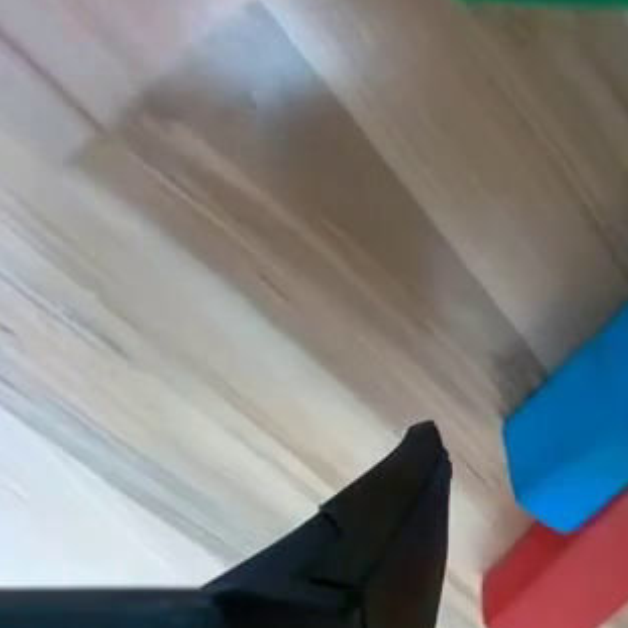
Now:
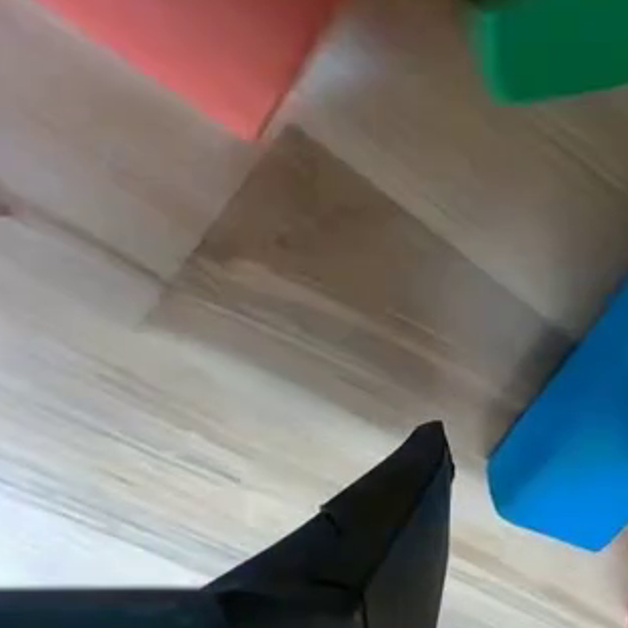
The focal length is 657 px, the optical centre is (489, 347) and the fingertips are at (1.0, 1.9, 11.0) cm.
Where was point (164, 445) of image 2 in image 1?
[56, 298]
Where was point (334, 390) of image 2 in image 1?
[246, 282]
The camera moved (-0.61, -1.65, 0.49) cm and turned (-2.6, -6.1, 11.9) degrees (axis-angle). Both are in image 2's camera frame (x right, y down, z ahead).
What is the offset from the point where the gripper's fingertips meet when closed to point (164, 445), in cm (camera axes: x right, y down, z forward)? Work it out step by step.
In image 1: (56, 298)
Lens distortion: small
Corrected for the turn = (56, 298) rotated by (2.6, 6.1, -11.9) degrees = (146, 350)
Disparity in y = 350 - 445 = -95 px
Pixels from centre = 350 - 347 = 3 px
Depth = (focal length × move down - pixels from centre × move ahead) / disparity = (657 × (-1.65) - 3 × 0.49) / (-95) = (-1084.05 - 1.47) / (-95) = -1085.52 / (-95) = 11.4 cm
Right of the camera = (x - centre x) × depth / focal length = (164 - 489) × 11.4 / 657 = -5.6 cm
Down from the camera = (y - centre y) × depth / focal length = (445 - 347) × 11.4 / 657 = 1.7 cm
Offset = (right, down, depth) - fingertips = (-5.6, 1.7, 11.4) - (1.0, 1.9, 11.0) = (-6.6, -0.2, 0.4) cm
Between the fingers? no
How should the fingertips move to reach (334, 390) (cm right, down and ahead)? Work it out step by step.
In image 1: (246, 282)
Lens distortion: small
Corrected for the turn = (246, 282) rotated by (2.6, 6.1, -11.9) degrees = (311, 298)
Disparity in y = 298 - 390 = -92 px
Pixels from centre = 298 - 347 = -49 px
Depth = (focal length × move down - pixels from centre × move ahead) / disparity = (657 × (-1.65) - (-49) × 0.49) / (-92) = (-1084.05 - (-24.01)) / (-92) = -1060.04 / (-92) = 11.5 cm
Right of the camera = (x - centre x) × depth / focal length = (334 - 489) × 11.5 / 657 = -2.7 cm
Down from the camera = (y - centre y) × depth / focal length = (390 - 347) × 11.5 / 657 = 0.8 cm
Offset = (right, down, depth) - fingertips = (-2.7, 0.8, 11.5) - (1.0, 1.9, 11.0) = (-3.7, -1.1, 0.5) cm
Between the fingers? maybe
